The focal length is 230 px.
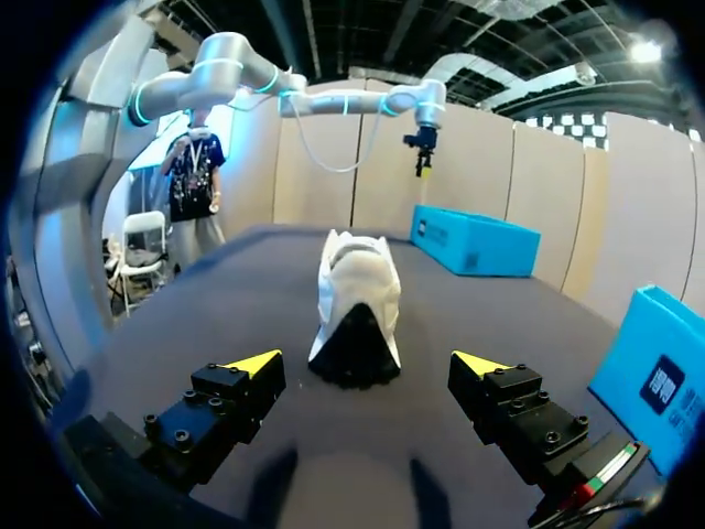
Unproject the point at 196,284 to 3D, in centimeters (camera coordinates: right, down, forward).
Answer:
(-31.9, 2.6, 34.6)

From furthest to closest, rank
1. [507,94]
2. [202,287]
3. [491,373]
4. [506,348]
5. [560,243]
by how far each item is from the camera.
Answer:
1. [507,94]
2. [560,243]
3. [202,287]
4. [506,348]
5. [491,373]

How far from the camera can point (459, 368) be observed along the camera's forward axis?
10.0 cm

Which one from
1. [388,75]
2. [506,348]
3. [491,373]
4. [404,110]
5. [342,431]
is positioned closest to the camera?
[491,373]

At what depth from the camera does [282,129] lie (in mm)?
1688

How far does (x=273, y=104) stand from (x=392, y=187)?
4.534 ft

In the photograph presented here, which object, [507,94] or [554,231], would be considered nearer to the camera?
[554,231]

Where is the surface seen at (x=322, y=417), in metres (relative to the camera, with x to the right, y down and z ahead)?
(-0.038, 0.121, 0.163)

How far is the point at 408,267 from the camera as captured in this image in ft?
1.841

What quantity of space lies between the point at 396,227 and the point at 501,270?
1414mm

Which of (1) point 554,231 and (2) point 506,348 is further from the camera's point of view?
(1) point 554,231

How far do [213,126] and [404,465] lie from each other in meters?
2.204

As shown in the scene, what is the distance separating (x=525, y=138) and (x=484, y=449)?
2400mm

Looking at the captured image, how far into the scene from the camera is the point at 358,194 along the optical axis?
68.27 inches

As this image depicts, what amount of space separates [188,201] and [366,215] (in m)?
1.368

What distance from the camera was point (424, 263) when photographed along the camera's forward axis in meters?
0.605

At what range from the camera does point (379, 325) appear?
191 millimetres

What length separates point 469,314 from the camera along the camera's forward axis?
1.179ft

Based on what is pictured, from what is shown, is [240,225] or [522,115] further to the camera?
[522,115]

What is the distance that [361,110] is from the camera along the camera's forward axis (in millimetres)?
713

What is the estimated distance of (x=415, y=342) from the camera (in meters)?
0.280

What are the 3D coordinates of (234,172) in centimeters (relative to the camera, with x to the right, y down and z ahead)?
(-121.8, -89.9, 172.1)

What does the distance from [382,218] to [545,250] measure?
63.35 inches
